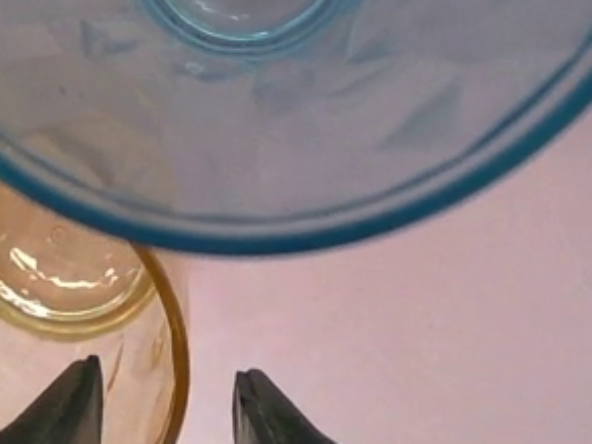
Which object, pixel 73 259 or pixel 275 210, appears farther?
pixel 73 259

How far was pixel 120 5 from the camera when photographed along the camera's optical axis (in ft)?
0.662

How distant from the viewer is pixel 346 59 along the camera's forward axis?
213 mm

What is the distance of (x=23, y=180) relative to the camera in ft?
0.254

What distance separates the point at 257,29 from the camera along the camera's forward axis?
209mm

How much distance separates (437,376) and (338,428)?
3.3cm

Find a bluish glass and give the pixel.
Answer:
[253,3]

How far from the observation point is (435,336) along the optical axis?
0.770 feet

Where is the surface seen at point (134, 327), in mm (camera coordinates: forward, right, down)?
(223, -46, 30)

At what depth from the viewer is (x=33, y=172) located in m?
0.078

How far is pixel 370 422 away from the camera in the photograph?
0.791 ft

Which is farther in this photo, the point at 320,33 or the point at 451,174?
the point at 320,33

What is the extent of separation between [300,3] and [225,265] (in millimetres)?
73

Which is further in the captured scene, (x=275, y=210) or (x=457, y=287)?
(x=457, y=287)

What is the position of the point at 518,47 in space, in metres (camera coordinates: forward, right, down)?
(0.092, 0.024, -0.019)

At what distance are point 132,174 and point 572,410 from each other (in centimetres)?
19.6

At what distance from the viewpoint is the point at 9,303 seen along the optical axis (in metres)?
0.218

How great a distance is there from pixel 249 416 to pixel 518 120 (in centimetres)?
5.8
